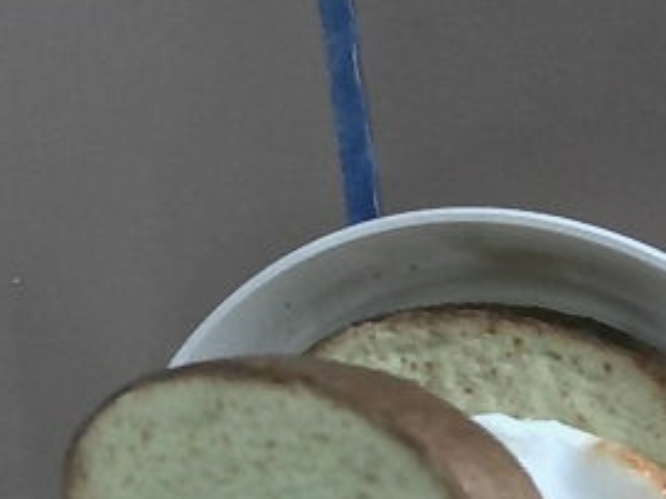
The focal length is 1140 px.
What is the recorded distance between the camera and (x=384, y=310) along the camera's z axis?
259 millimetres

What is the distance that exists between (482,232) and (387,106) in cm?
5.6

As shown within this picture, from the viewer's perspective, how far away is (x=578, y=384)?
228 millimetres

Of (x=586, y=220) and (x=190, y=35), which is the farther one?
(x=190, y=35)

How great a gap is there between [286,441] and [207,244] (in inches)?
5.86

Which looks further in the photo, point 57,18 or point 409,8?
point 57,18

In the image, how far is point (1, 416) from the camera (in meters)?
0.348

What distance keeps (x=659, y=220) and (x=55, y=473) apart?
191 mm

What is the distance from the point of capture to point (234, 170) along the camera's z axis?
302mm

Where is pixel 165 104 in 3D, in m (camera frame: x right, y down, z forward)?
(-0.046, -0.040, 0.315)

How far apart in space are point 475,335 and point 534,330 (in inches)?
0.50

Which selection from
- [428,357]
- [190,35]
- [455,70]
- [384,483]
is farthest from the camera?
[190,35]

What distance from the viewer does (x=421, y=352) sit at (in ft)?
0.802

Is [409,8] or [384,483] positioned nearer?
[384,483]

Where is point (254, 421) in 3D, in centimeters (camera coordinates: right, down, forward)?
(-1.1, 2.5, 16.6)

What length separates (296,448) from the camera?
0.163m

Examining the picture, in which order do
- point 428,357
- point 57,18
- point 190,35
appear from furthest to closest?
1. point 57,18
2. point 190,35
3. point 428,357

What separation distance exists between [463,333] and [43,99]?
16.1 cm

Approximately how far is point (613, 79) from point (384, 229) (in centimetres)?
6.1

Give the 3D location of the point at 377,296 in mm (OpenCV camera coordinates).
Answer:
(10, 11, 257)

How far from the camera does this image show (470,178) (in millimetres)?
267

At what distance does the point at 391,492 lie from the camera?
0.158 meters

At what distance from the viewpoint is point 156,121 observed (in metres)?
0.316
